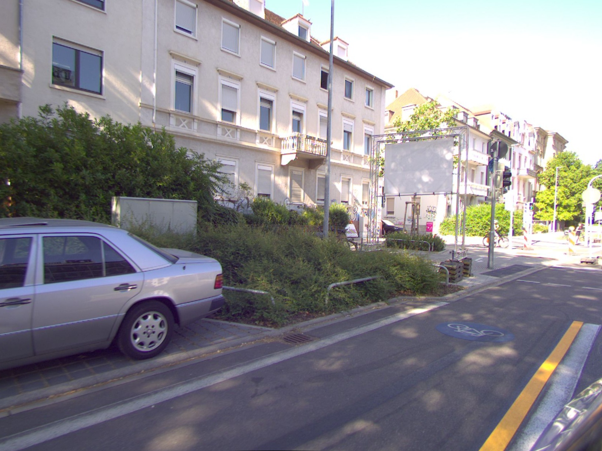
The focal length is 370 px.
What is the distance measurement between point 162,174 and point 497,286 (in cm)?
978

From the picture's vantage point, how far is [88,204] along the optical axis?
32.5ft

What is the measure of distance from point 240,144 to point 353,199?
1052 cm

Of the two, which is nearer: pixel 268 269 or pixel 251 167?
pixel 268 269

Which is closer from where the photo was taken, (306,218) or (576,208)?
(306,218)

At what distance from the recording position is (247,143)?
1972 centimetres

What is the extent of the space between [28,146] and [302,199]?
1576 centimetres

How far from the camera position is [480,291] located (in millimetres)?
8538

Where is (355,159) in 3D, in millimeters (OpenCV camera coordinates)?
(3880, -4587, 27071)

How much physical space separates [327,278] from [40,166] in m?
8.00

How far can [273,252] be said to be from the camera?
8.05m

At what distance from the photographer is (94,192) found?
395 inches

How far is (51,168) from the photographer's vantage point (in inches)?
359

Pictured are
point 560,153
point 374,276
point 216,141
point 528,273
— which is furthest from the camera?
point 560,153

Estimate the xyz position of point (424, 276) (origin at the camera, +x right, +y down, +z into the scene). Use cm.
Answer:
(264, 105, 823)

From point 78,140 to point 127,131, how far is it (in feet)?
4.69

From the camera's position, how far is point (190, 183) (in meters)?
12.0

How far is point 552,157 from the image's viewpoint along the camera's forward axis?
63170mm

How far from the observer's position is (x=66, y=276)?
4.15 m

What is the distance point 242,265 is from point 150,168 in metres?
5.60

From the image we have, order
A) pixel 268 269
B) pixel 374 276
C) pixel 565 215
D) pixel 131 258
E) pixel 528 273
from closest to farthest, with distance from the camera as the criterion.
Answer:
pixel 131 258 < pixel 268 269 < pixel 374 276 < pixel 528 273 < pixel 565 215

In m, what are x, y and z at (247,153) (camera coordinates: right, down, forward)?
(-2.91, -3.70, 19.79)

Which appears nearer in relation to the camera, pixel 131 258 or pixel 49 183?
pixel 131 258
